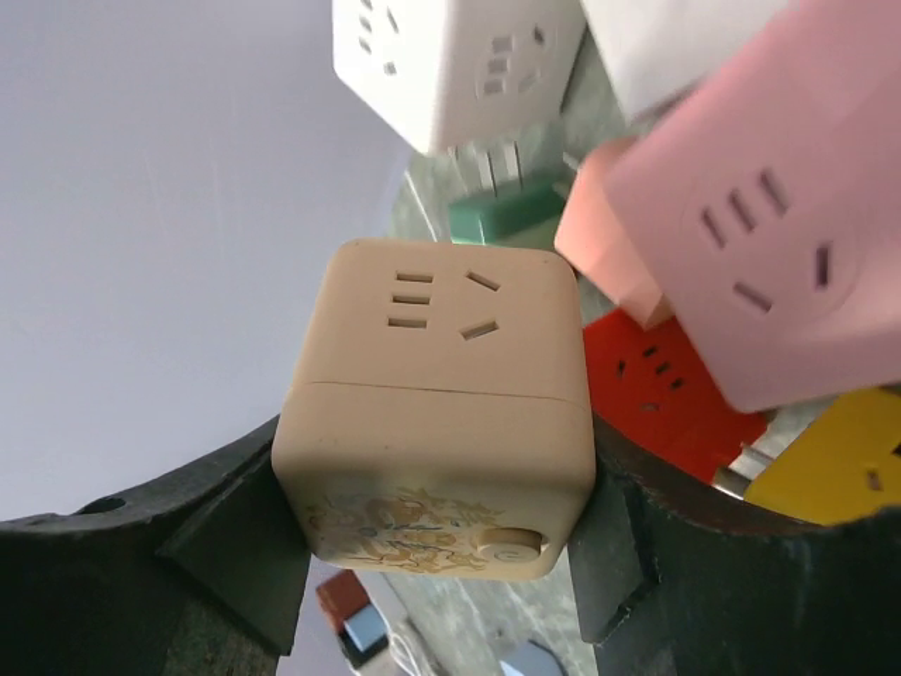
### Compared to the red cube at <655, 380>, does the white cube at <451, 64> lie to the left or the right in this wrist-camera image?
Left

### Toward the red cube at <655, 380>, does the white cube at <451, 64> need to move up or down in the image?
Down

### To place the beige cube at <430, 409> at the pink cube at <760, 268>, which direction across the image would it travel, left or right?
Right

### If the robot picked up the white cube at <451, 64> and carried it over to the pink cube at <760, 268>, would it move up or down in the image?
Down

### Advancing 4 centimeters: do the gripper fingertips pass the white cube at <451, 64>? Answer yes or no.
No

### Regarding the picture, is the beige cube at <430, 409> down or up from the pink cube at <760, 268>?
Down

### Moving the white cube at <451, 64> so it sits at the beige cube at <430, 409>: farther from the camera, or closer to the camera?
Closer

